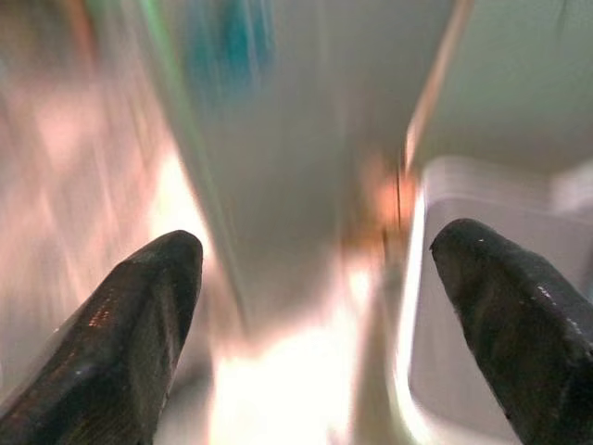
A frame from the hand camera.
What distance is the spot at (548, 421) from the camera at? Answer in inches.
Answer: Looks like 2.5 in.
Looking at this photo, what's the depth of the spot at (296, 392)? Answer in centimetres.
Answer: About 80.4 cm from the camera.
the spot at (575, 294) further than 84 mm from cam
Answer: no
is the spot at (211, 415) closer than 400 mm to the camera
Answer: no
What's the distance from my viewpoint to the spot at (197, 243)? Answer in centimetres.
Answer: Close to 9.7 cm.
